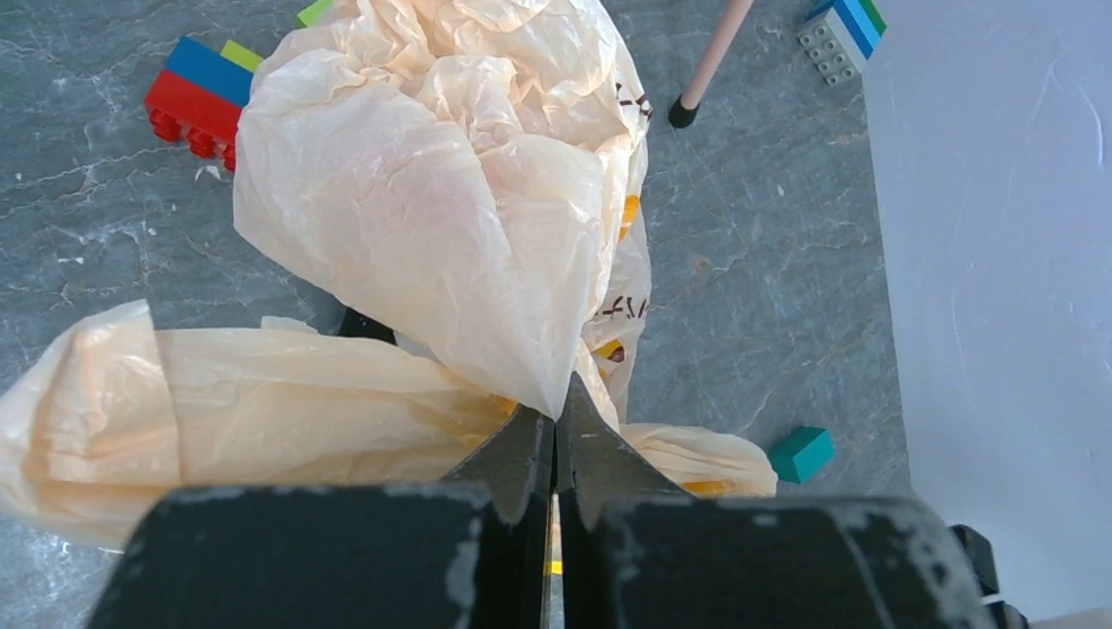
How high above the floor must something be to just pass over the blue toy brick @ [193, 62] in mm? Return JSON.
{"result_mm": 32}

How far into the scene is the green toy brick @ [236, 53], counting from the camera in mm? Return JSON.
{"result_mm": 275}

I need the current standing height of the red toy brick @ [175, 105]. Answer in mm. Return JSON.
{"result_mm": 32}

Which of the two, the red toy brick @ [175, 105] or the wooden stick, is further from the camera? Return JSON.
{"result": "wooden stick"}

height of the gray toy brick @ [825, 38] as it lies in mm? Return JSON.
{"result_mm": 31}

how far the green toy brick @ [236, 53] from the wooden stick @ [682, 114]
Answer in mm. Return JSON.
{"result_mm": 298}

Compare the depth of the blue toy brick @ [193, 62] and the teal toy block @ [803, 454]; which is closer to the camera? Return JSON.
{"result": "blue toy brick"}

